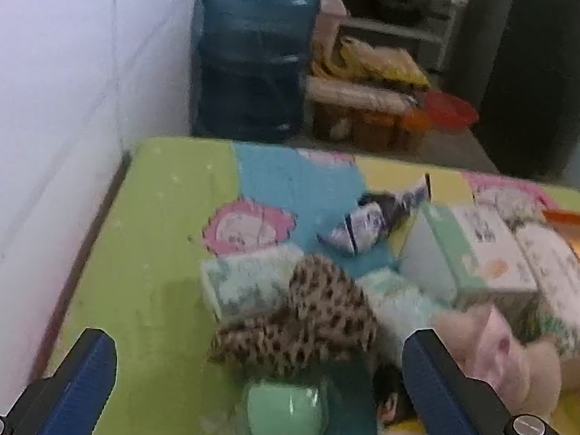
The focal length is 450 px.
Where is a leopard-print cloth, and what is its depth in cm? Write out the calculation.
Pixel: (326, 319)
Edges: (253, 372), (357, 285)
Apparent size = √((357 − 253)² + (372 − 285)²) = 136 px
Physical size ≈ 7.3 cm
Depth = focal length × physical size / apparent size = 450 × 7.3 / 136 = 24.2 cm
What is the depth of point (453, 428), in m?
0.08
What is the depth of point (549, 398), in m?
0.21
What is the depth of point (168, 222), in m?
0.37
